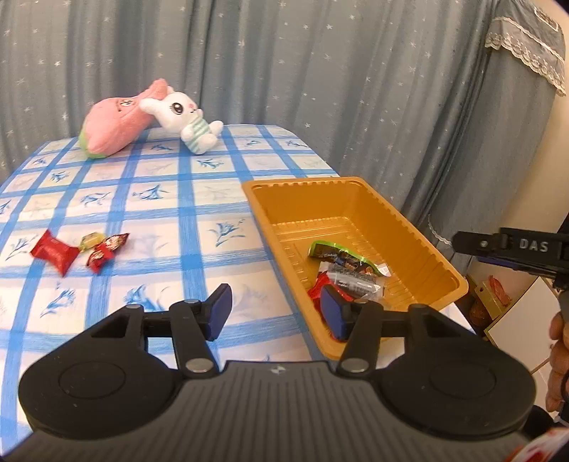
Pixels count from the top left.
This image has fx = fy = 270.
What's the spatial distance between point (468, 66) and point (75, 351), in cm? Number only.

143.1

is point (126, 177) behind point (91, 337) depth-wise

yes

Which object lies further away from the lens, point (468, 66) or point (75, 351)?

point (468, 66)

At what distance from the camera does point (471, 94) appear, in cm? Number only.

89.0

